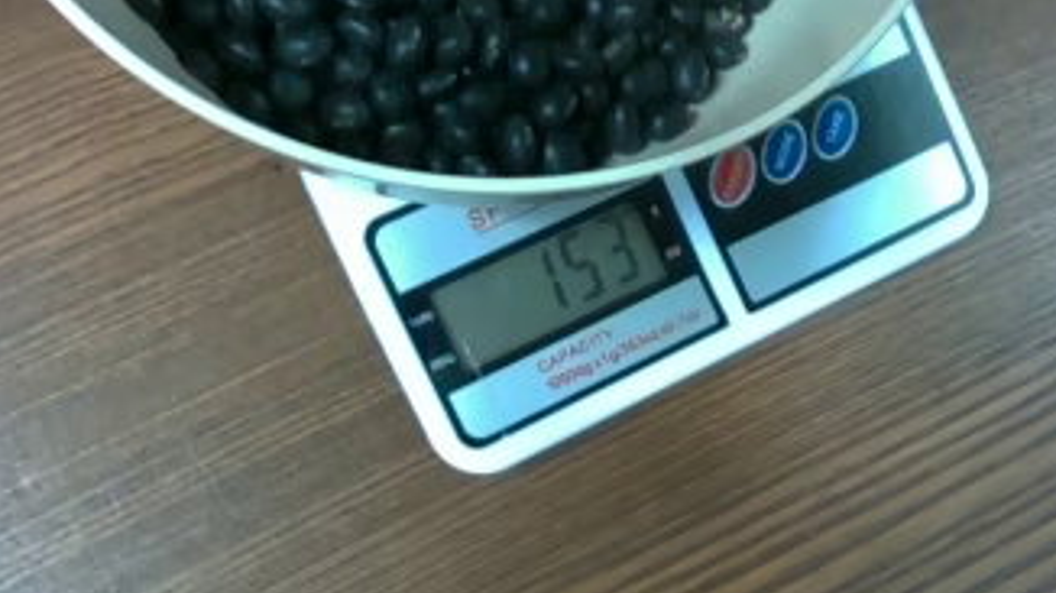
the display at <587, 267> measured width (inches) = 0.8
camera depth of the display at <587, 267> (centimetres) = 24.2
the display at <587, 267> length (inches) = 2.0
